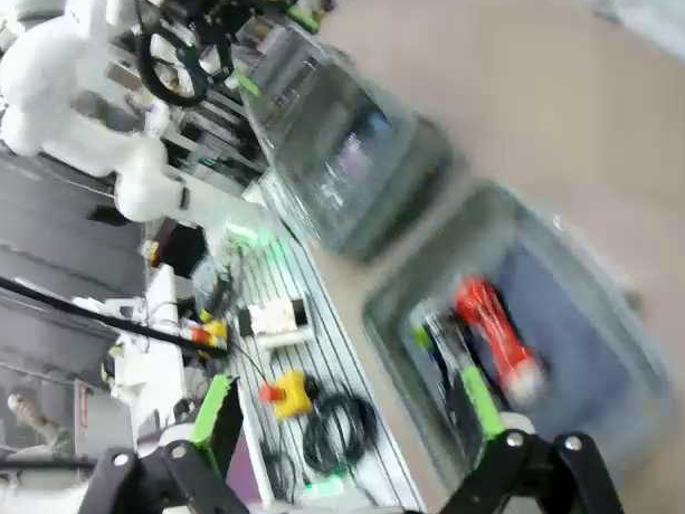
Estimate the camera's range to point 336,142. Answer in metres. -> 0.73 m
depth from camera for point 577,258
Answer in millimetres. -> 309 mm
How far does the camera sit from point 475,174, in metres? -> 0.51 m
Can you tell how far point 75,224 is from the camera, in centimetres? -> 379 cm
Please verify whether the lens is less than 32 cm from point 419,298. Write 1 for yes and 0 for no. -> 0
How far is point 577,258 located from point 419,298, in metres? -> 0.21 m
